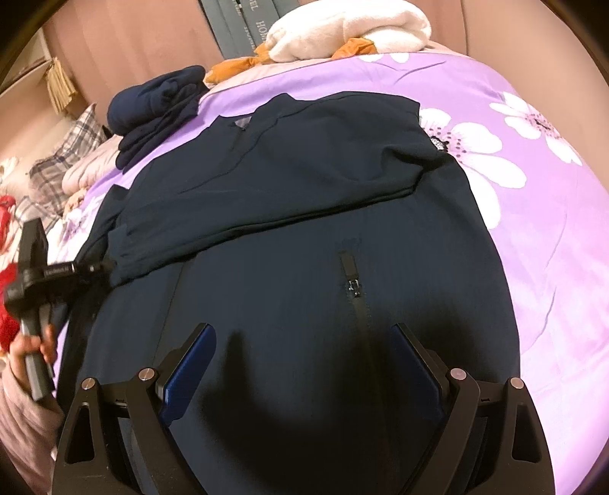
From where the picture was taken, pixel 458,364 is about 0.098 m away.
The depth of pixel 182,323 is 0.166 m.
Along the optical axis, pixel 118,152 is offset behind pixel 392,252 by 0.405 m.
